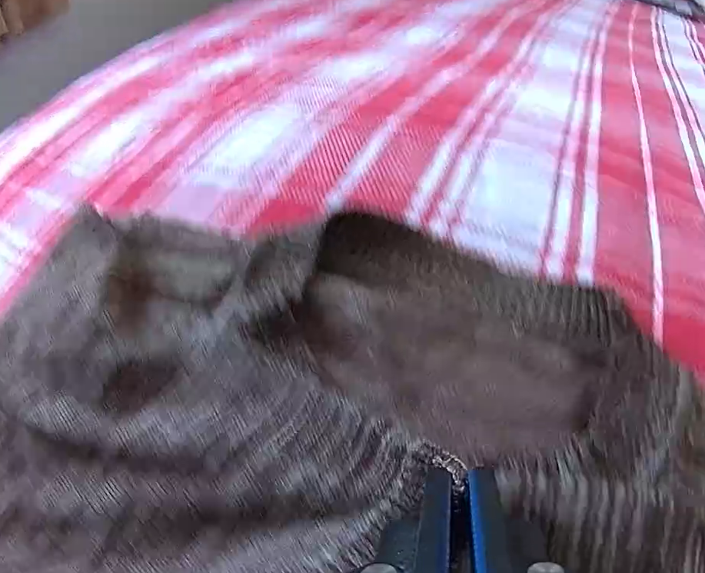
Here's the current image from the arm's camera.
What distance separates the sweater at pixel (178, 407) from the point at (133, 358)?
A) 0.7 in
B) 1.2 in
B

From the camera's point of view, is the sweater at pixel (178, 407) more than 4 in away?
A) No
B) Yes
B

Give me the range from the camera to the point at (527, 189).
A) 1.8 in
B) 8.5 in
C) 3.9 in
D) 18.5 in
B

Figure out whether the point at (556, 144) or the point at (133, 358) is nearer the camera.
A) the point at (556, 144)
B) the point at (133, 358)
B

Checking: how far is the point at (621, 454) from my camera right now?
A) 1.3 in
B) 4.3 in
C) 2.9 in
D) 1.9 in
B

